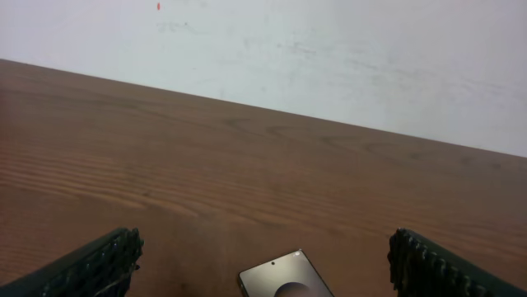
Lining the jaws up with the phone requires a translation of 0.7 inches to the right and 6.2 inches down.
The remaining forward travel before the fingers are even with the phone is 4.3 inches.
